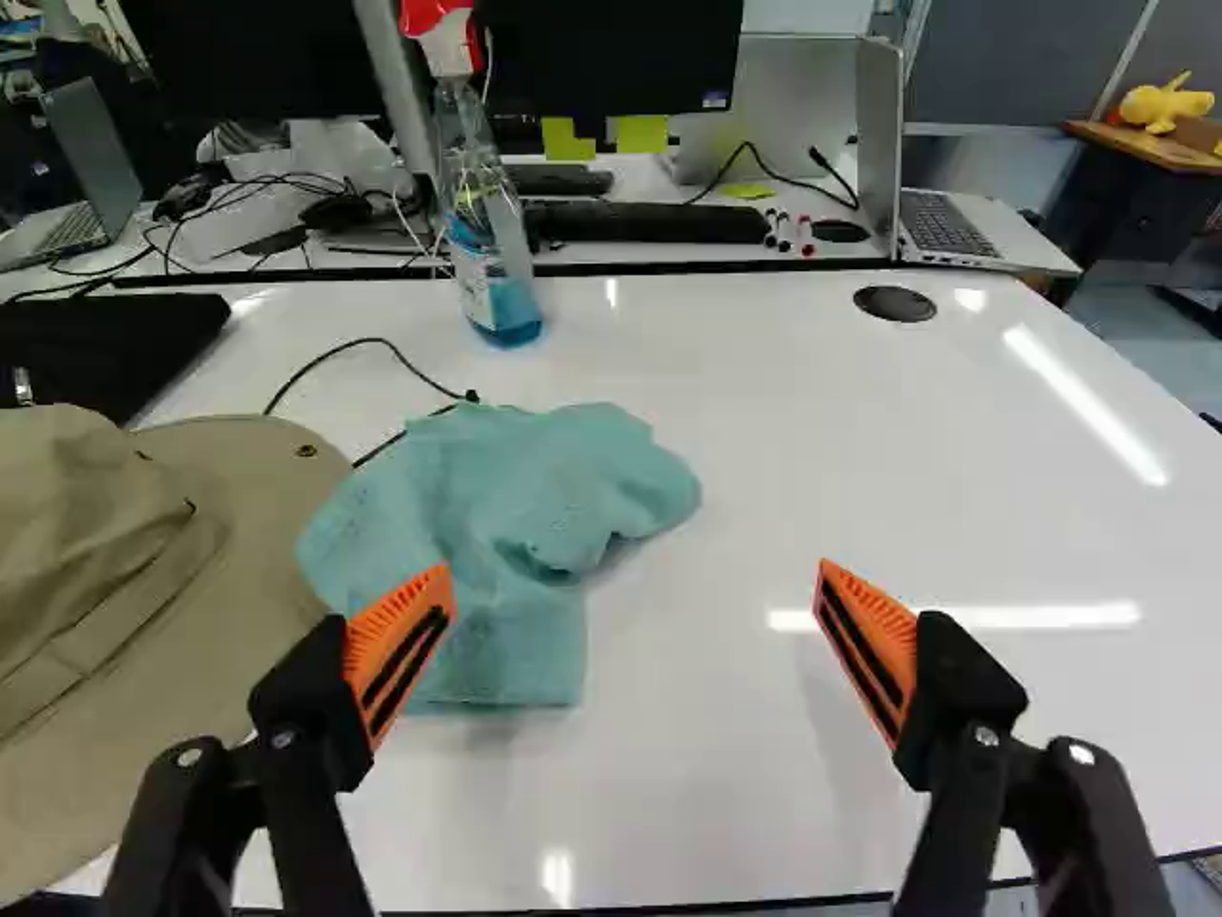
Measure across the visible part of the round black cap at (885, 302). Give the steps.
True span ~ 9.3 cm
Edges: (853, 299), (937, 307)
Span in pixels = sqrt((937 - 853)**2 + (307 - 299)**2) = 84 px
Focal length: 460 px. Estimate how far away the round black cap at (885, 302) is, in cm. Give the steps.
Distance from the camera = focal length * true span / span in pixels = 460 * 9.3 / 84 = 50.9 cm
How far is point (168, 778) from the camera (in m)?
0.10
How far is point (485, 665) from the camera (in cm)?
21.1
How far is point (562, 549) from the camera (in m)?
0.24
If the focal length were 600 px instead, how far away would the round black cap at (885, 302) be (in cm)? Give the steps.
Distance from the camera = focal length * true span / span in pixels = 600 * 9.3 / 84 = 66.4 cm
